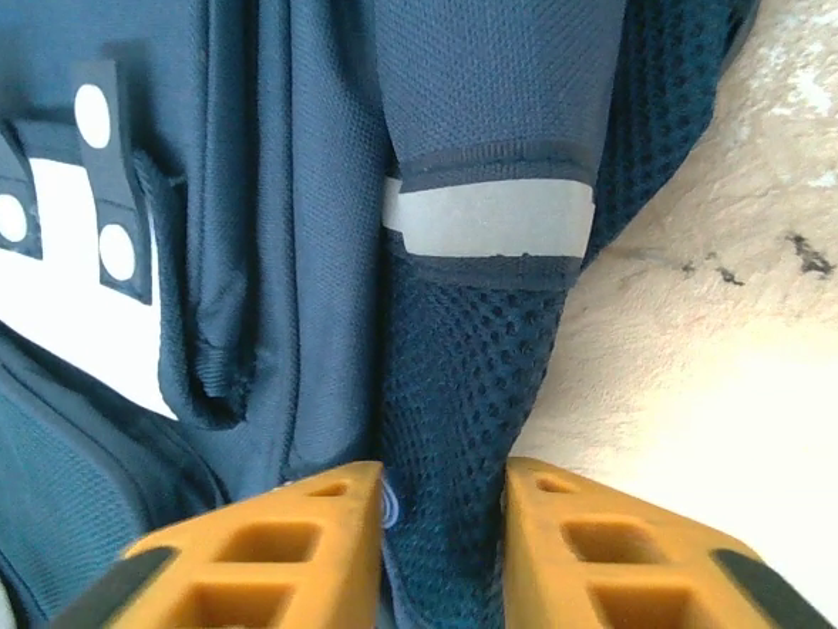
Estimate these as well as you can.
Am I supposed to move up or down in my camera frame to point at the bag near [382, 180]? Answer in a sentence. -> It has to go up to point at the bag.
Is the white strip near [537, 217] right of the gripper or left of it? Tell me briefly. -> The white strip near [537, 217]? right.
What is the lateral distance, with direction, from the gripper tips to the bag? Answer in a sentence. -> It comes to 1.2 cm left.
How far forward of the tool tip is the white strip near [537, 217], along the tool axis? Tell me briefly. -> 0.9 cm or so.
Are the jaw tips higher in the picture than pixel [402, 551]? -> Yes.
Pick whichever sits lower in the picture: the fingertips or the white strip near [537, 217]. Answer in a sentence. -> The fingertips are lower in the picture.
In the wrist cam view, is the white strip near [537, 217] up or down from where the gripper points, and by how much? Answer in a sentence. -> Moving 4.5 cm up aligns it.
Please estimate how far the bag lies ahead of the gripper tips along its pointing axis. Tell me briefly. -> Estimated 3.3 cm.
